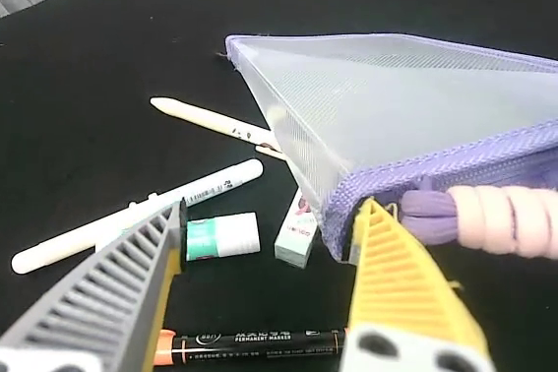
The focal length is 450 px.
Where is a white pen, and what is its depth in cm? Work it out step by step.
Pixel: (211, 185)
Endpoints: (12, 266), (260, 163)
Apparent span = sqrt((260 - 12)^2 + (266 - 163)^2) = 269 px
Actual span: about 15.2 cm
Distance = focal length * actual span / apparent span = 450 * 15.2 / 269 = 25.4 cm
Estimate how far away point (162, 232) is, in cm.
12.1
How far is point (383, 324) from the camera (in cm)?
8.2
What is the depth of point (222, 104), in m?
0.330
